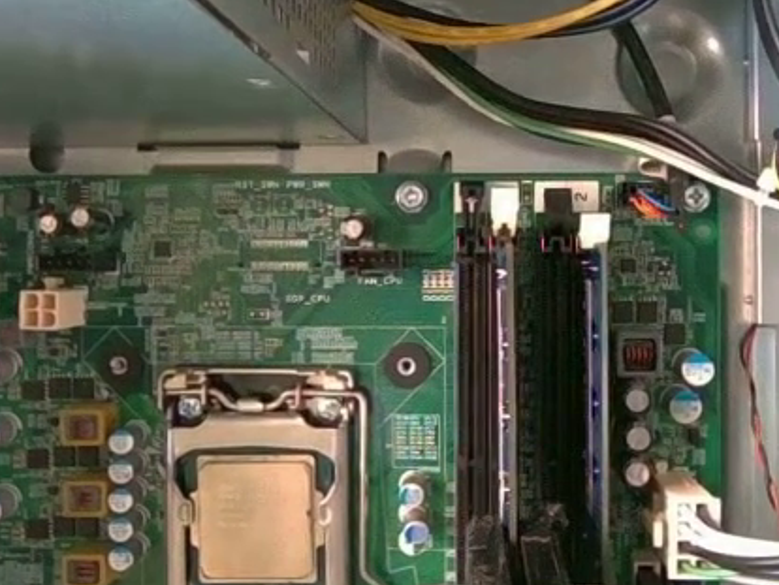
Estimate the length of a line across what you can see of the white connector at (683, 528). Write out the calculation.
Real size ~ 2.4 cm
Endpoints: (683, 471), (683, 578)
Apparent size = 578 - 471 = 107 px
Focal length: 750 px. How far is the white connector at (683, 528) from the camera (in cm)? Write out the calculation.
Depth = focal length * real size / apparent size = 750 * 2.4 / 107 = 16.8 cm
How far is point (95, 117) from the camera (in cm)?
16.0
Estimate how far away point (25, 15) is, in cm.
8.9
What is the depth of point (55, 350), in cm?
19.5
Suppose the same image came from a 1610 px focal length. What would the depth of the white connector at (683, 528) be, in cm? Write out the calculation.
Depth = focal length * real size / apparent size = 1610 * 2.4 / 107 = 36.1 cm
